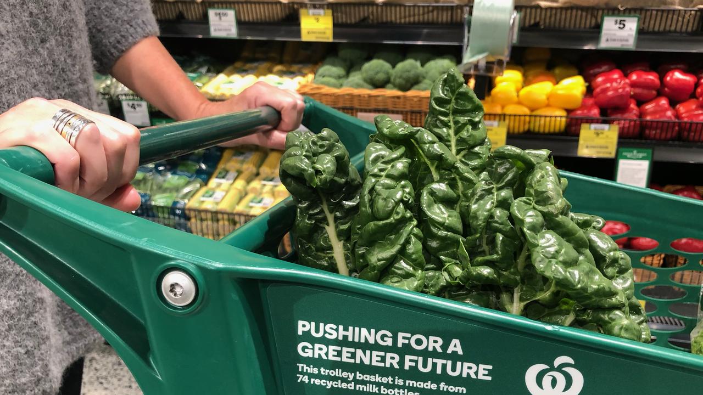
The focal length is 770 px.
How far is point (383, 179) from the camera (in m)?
0.52
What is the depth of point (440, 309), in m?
0.44
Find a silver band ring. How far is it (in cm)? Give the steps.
Pixel: (70, 124)
Edge pixels: (54, 114), (80, 132)
Size in pixels = sqrt((80 - 54)^2 + (132 - 114)^2) = 32 px
Physical size ≈ 2.0 cm
Depth = focal length * physical size / size in pixels = 770 * 2.0 / 32 = 48.1 cm
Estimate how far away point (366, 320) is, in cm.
44.8
